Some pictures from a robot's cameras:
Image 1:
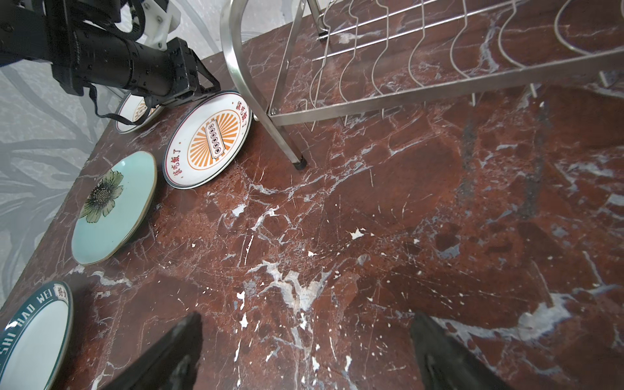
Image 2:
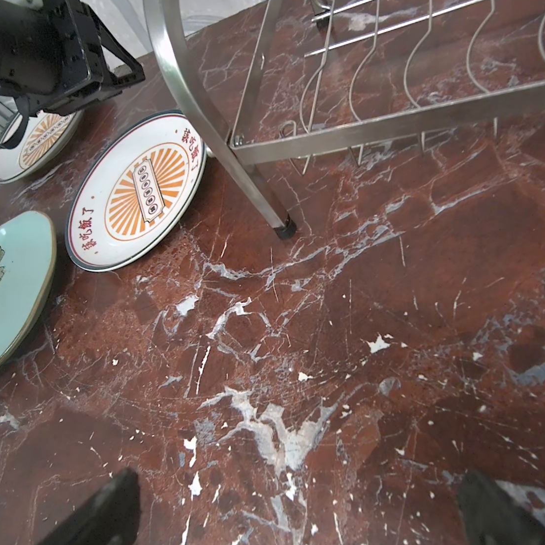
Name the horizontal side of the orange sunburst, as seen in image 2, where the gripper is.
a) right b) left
a) right

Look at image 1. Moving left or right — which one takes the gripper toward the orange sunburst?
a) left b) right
a) left

